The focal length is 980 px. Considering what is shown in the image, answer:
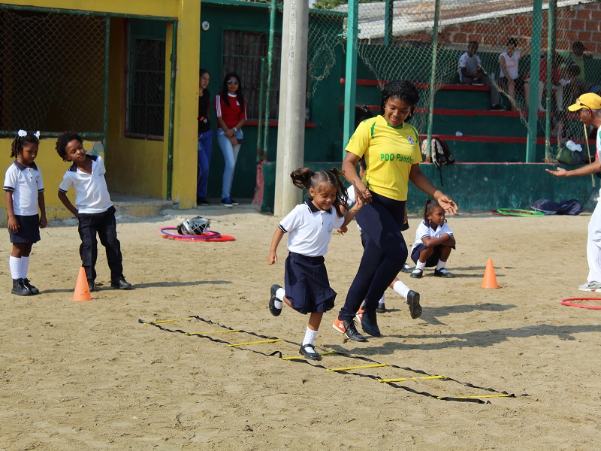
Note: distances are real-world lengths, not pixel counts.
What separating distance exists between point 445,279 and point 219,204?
242 inches

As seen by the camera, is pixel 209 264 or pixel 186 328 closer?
pixel 186 328

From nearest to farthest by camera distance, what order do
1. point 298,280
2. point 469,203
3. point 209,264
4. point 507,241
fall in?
point 298,280 → point 209,264 → point 507,241 → point 469,203

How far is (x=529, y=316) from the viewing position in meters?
8.56

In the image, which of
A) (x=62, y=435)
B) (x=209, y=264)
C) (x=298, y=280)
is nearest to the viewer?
(x=62, y=435)

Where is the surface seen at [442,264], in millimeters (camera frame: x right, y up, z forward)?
(1525, -423, 10499)

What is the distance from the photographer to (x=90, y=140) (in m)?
14.0

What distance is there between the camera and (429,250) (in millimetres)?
10327

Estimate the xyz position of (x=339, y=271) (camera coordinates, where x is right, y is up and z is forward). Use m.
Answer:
(0.43, -0.50, 10.70)

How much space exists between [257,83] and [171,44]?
8.41ft

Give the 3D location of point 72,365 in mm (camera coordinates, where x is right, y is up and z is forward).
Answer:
(-1512, -929, 6501)

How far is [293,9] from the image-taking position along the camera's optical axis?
14.3 m

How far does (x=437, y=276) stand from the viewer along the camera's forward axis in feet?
34.8

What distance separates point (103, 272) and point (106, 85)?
4.67 meters

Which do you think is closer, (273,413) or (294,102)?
(273,413)

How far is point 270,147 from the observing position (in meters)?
17.0

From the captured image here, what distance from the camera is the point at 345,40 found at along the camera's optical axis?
17265 millimetres

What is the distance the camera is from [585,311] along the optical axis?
8.84 meters

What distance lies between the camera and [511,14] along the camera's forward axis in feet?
65.2

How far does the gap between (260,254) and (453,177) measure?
5711mm

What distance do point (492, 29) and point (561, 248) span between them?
1032 centimetres

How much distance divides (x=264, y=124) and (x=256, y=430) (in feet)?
38.3

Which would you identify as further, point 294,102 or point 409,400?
point 294,102
